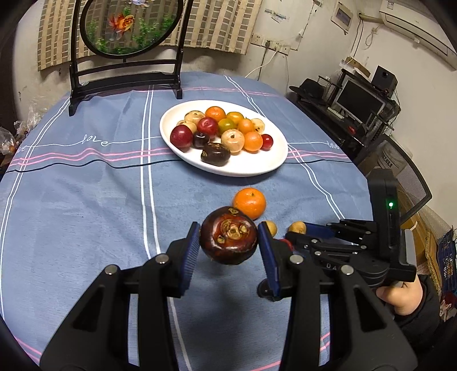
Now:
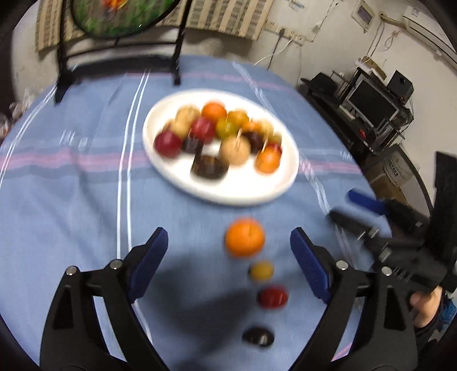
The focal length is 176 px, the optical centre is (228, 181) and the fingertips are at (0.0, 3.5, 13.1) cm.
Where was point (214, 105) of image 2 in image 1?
[215, 108]
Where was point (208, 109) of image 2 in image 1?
[210, 111]
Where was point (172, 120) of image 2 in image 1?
[183, 120]
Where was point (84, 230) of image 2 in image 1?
[112, 205]
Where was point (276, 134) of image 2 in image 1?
[267, 128]
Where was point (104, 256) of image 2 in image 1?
[132, 224]
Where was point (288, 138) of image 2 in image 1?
[278, 131]
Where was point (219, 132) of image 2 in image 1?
[221, 127]
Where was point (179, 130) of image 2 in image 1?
[190, 125]
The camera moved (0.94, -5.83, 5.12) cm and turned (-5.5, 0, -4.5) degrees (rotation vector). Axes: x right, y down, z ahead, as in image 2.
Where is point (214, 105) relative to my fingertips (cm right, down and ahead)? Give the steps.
In image 1: (215, 108)
Lens distortion: small
With the camera's turn undone = (215, 108) rotated by (5.5, 0, 4.5) degrees = (221, 86)
Shift in y = 86 - 105 = -19 px
Pixels from centre = 86 - 181 = -95 px
Depth = (focal length × move down - pixels from centre × move ahead) / shift = (176 × (-5.83) - (-95) × 5.12) / (-19) = (-1026.08 - (-486.4)) / (-19) = -539.68 / (-19) = 28.4 cm
Right of the camera ≈ -2.3 cm
Down from the camera ≈ -13.1 cm
From the fingertips = (right, down, depth) - fingertips = (-2.3, -13.1, 28.4) - (0.0, 3.5, 13.1) = (-2.3, -16.6, 15.3) cm
Is that point where the fingertips would close? no
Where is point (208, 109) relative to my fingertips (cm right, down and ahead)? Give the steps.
In image 1: (210, 111)
Lens distortion: small
With the camera's turn undone = (210, 111) rotated by (5.5, 0, 4.5) degrees = (216, 89)
Shift in y = 89 - 109 = -20 px
Pixels from centre = 89 - 181 = -92 px
Depth = (focal length × move down - pixels from centre × move ahead) / shift = (176 × (-5.83) - (-92) × 5.12) / (-20) = (-1026.08 - (-471.04)) / (-20) = -555.04 / (-20) = 27.8 cm
Right of the camera ≈ -3.3 cm
Down from the camera ≈ -12.2 cm
From the fingertips = (right, down, depth) - fingertips = (-3.3, -12.2, 27.8) - (0.0, 3.5, 13.1) = (-3.3, -15.7, 14.7) cm
Is that point where the fingertips would close? no
